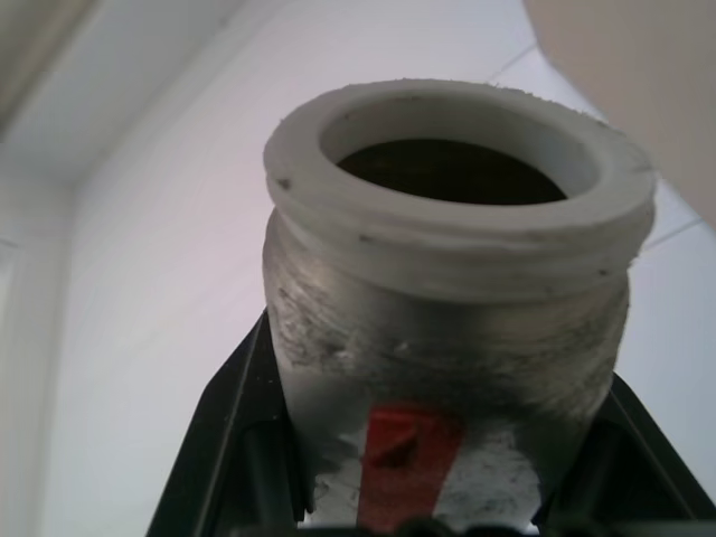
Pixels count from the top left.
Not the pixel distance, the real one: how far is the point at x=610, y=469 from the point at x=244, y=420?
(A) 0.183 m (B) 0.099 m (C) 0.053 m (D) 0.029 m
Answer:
C
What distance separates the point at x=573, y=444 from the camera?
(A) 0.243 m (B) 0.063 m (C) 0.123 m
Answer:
B
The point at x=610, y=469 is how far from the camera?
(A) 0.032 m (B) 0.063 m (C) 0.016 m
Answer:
B
